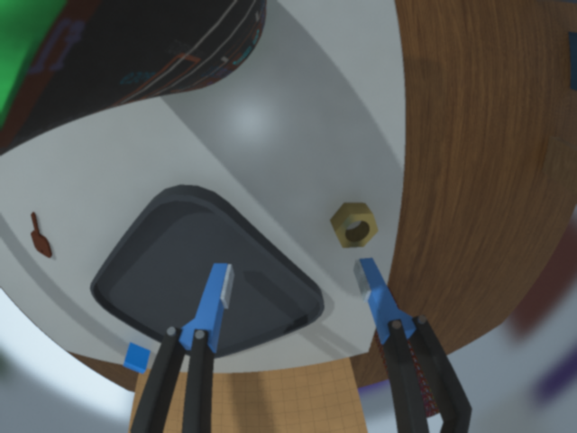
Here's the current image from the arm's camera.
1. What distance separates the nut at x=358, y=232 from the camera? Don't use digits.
Six inches.
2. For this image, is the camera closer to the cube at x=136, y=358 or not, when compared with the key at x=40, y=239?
No.
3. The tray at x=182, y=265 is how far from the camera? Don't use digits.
Six inches.
